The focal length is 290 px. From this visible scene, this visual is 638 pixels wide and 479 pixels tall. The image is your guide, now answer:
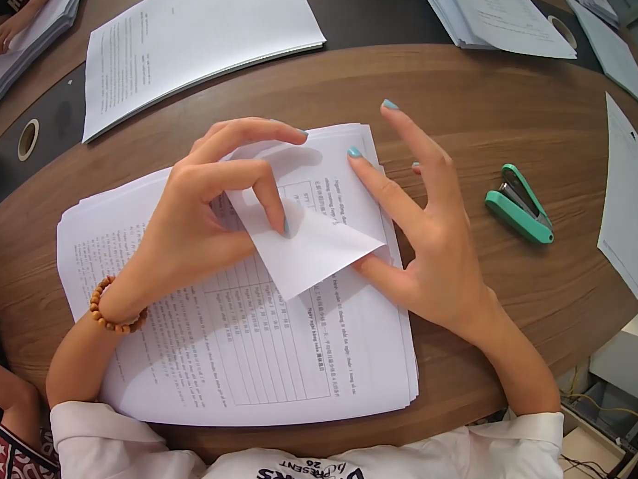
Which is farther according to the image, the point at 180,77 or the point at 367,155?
the point at 180,77

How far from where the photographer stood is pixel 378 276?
17.8 centimetres

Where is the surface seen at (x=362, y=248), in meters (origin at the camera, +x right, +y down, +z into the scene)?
(0.027, 0.005, 0.177)

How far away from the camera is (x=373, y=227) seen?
19.5cm

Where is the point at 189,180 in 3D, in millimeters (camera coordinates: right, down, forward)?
(-66, -31, 134)

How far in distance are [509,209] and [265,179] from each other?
0.727ft

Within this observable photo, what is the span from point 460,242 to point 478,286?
0.126ft

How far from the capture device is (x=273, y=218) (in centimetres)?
16.5

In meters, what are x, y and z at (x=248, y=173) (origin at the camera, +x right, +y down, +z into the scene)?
(-0.036, -0.035, 0.144)

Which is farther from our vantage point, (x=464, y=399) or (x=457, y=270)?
(x=464, y=399)

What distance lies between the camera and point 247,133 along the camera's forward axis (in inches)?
6.41

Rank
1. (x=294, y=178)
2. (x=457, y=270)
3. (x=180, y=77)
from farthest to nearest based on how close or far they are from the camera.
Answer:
1. (x=180, y=77)
2. (x=294, y=178)
3. (x=457, y=270)

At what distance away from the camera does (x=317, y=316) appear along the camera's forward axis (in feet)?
0.626

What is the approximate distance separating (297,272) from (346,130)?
0.356 ft

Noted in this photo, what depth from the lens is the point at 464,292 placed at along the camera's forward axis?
16.7 centimetres

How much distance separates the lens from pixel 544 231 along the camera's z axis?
223 millimetres

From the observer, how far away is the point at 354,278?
192 mm

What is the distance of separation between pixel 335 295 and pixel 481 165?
19.6cm

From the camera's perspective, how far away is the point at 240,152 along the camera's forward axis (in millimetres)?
197

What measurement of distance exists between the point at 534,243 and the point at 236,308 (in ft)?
0.973

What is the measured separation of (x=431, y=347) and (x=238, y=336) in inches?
7.03

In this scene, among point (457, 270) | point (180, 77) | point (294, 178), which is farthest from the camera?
point (180, 77)

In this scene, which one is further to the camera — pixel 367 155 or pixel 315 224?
pixel 367 155
